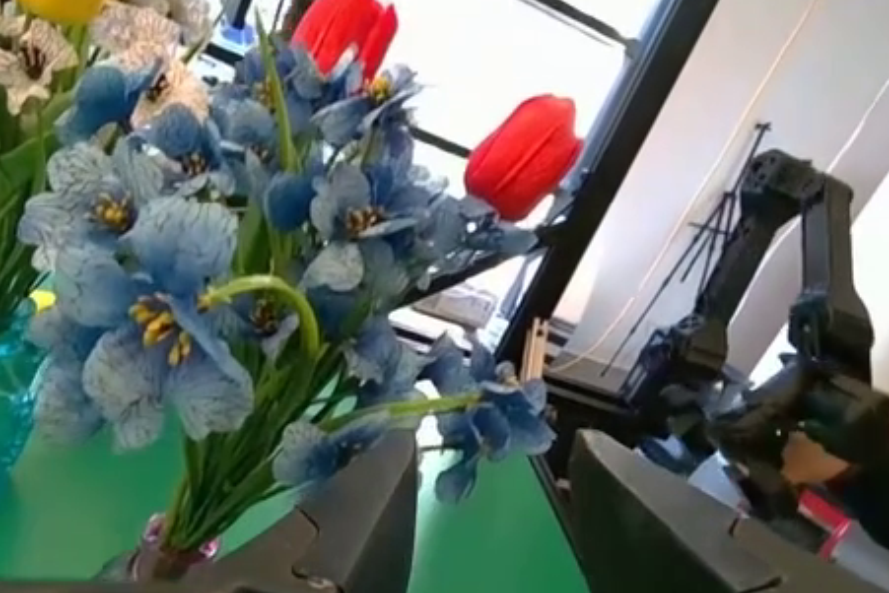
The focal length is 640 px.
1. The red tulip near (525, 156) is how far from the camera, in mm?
The depth is 208 mm.
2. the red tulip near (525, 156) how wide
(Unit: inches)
Around 1.1 in across.
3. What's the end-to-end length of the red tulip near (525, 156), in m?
0.044 m.
